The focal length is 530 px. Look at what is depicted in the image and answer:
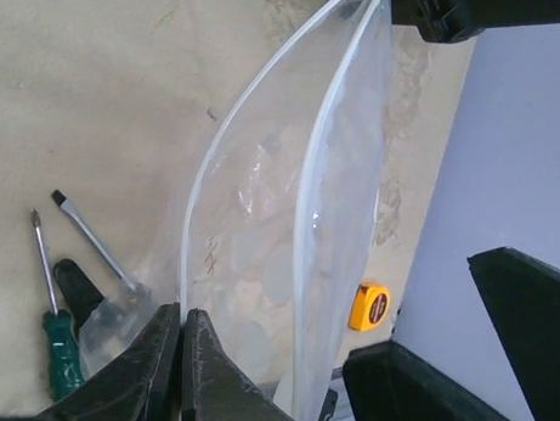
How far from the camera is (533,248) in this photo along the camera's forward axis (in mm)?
736

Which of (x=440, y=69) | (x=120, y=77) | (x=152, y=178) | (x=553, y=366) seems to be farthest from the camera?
(x=440, y=69)

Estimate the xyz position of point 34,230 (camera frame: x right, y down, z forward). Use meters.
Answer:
(-0.157, 0.013, 0.318)

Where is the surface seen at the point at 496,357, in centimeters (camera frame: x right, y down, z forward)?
(29.0, 19.9, 74.6)

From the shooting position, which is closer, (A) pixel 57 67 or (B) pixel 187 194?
(A) pixel 57 67

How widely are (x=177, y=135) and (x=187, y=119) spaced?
14 mm

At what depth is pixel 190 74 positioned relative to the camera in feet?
1.27

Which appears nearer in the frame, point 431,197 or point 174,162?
point 174,162

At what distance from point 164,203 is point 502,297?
0.28 m

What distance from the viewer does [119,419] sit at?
0.07m

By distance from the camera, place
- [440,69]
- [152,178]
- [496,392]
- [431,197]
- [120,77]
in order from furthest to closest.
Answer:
[431,197] → [496,392] → [440,69] → [152,178] → [120,77]

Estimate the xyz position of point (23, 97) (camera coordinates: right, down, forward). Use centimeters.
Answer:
(-15.2, -6.7, 29.6)

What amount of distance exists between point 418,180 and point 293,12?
0.33 m

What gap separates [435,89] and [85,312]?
51.5cm

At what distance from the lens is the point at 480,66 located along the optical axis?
0.80 m

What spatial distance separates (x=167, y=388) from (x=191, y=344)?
0.02 meters

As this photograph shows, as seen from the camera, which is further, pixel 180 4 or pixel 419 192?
pixel 419 192

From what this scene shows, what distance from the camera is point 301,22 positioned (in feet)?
1.53

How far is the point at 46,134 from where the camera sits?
1.023 feet

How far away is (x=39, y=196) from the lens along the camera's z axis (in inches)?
12.46

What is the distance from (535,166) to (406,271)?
21.7cm

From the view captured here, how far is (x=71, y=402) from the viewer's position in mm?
77

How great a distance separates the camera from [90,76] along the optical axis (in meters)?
0.33
